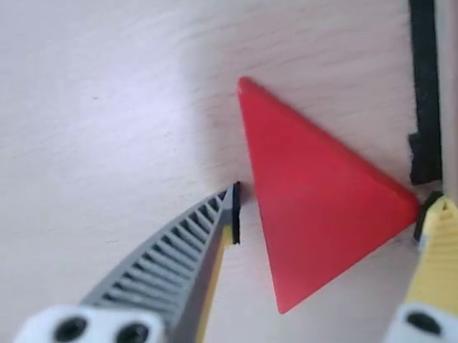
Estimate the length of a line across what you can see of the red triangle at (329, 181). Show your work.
Physical size ≈ 3.8 cm
Opposite edges: (256, 196), (381, 171)
Size in the image = √((381 - 256)² + (196 - 171)²) = 127 px
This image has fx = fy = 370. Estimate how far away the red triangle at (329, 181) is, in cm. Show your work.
Distance from the camera = focal length · physical size / size in the image = 370 · 3.8 / 127 = 11.1 cm
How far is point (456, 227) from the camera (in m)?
0.100
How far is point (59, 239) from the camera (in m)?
0.128
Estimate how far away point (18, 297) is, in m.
0.148
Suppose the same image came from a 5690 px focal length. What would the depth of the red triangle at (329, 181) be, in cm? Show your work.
Distance from the camera = focal length · physical size / size in the image = 5690 · 3.8 / 127 = 170.3 cm
